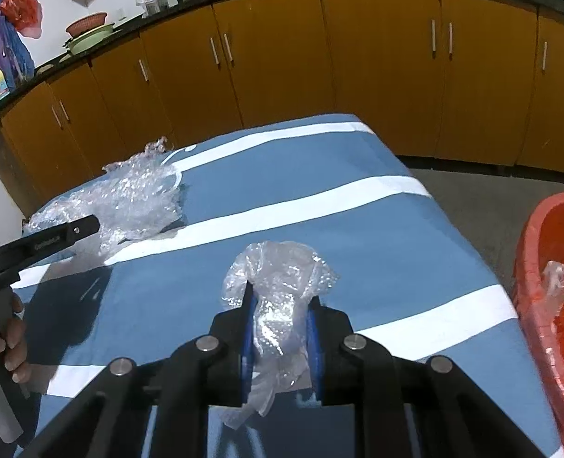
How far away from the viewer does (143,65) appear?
979mm

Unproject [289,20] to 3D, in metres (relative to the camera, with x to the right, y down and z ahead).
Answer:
(0.027, -0.677, 0.746)

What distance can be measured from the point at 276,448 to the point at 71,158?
1.43 meters

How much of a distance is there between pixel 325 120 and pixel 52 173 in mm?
1263

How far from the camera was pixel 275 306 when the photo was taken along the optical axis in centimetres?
10.2

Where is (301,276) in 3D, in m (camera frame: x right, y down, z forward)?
(0.008, 0.019, 0.114)

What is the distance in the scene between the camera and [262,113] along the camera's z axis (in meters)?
1.04

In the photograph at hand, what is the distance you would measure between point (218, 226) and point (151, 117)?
47.43 inches

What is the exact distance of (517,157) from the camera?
82.3 cm

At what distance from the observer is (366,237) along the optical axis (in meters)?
0.21

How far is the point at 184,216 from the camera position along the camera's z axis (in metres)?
0.27

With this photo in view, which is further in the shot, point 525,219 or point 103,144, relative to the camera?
point 103,144

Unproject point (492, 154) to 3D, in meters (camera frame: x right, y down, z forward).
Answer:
(0.826, -0.284, 0.864)

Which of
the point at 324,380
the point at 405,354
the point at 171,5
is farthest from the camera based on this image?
the point at 171,5

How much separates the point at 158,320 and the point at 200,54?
1.04m

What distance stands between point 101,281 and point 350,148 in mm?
284

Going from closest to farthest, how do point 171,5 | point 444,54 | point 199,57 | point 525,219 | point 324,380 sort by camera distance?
point 324,380, point 444,54, point 525,219, point 199,57, point 171,5

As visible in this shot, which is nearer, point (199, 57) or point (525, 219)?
point (525, 219)

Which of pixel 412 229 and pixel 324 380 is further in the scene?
pixel 412 229

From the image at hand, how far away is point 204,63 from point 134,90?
41.3cm

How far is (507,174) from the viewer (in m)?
0.91

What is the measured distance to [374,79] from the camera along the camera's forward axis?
2.709 feet

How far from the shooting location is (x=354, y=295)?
0.17 metres
